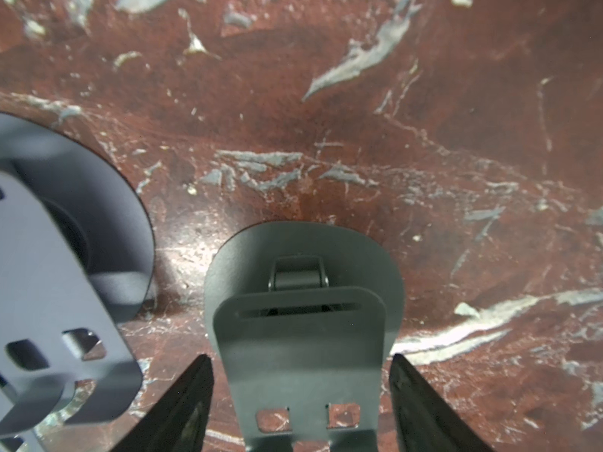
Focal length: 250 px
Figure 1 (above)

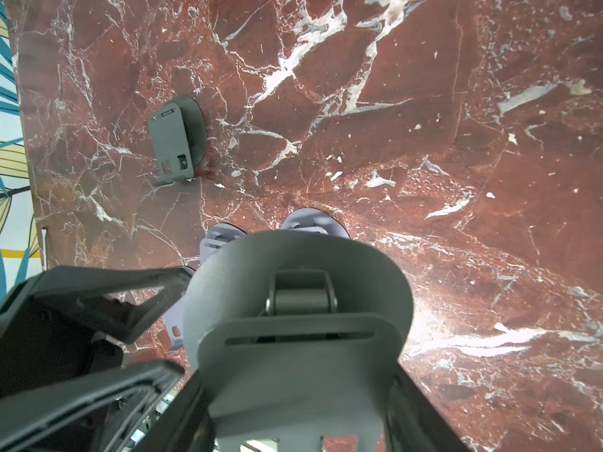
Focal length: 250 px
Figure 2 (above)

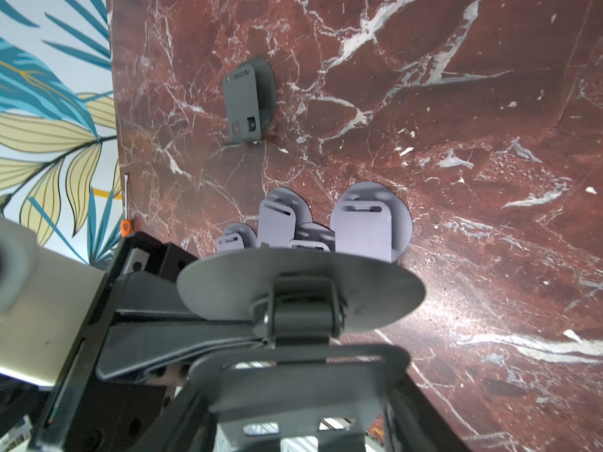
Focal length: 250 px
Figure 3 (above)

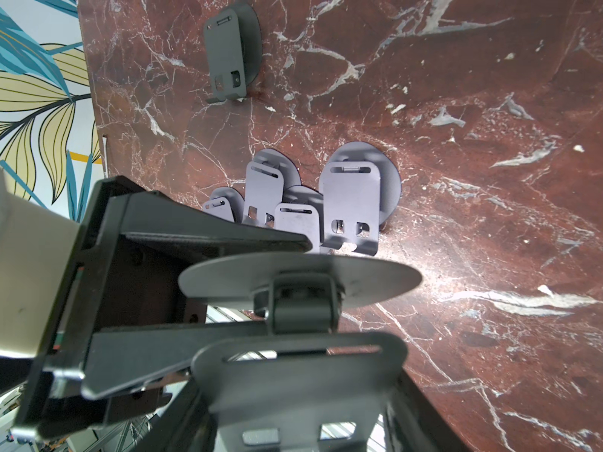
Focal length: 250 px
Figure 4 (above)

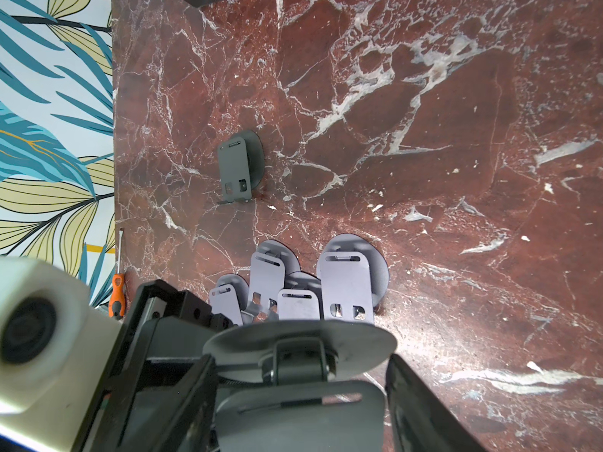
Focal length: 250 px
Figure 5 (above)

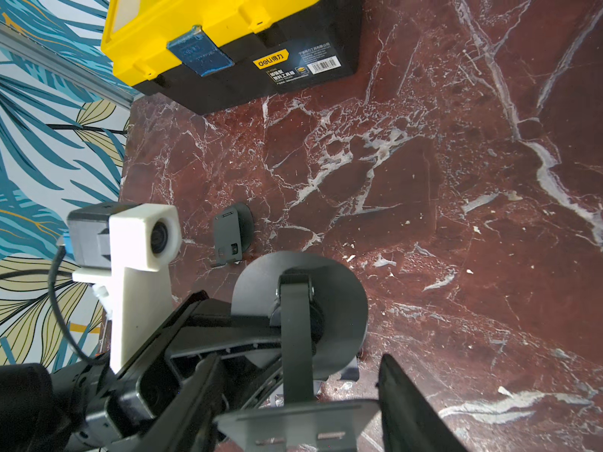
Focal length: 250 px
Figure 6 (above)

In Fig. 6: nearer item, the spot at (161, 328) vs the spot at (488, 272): the spot at (161, 328)
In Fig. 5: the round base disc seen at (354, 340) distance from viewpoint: 9.8 cm
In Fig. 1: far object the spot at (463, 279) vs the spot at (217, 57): the spot at (463, 279)
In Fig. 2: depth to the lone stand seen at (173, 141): 29.6 cm
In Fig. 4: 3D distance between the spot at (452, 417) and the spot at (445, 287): 14.1 cm
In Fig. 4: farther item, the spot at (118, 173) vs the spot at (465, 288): the spot at (118, 173)
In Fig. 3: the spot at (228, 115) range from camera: 33.1 cm
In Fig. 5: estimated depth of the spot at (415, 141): 25.3 cm
